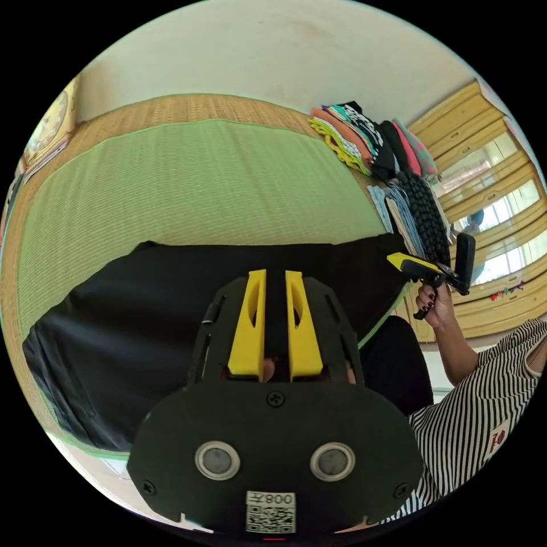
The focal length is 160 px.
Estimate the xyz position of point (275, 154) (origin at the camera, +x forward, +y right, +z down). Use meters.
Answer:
(0.406, 0.000, -0.378)

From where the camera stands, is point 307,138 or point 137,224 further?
point 307,138

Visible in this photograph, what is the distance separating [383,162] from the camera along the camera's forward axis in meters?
0.503

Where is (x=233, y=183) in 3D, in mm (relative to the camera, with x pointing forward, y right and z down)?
(317, -93, -214)

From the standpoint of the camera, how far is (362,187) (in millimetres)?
606

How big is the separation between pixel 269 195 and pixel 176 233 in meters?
0.225

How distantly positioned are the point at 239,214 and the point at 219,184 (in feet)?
0.291

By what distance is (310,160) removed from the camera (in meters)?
0.477

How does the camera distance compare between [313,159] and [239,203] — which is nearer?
[239,203]

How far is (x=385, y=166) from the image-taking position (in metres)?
0.507

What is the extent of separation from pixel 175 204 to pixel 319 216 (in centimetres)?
34.5

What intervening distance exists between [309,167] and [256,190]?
26.2 cm

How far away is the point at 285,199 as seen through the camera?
367 millimetres

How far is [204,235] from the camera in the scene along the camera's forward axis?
0.870ft

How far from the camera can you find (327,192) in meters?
0.458

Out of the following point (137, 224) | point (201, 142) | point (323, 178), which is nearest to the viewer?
point (137, 224)

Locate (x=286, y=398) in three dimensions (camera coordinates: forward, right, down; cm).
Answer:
(4.8, 0.4, 4.2)

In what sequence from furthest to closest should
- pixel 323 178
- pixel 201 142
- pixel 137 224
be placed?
pixel 323 178
pixel 201 142
pixel 137 224

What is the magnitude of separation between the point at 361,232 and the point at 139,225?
0.597 metres

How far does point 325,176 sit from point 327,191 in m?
0.086

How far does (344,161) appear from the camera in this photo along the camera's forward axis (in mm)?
614

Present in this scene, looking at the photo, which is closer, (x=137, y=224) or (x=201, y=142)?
(x=137, y=224)

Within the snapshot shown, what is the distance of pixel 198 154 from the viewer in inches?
11.60
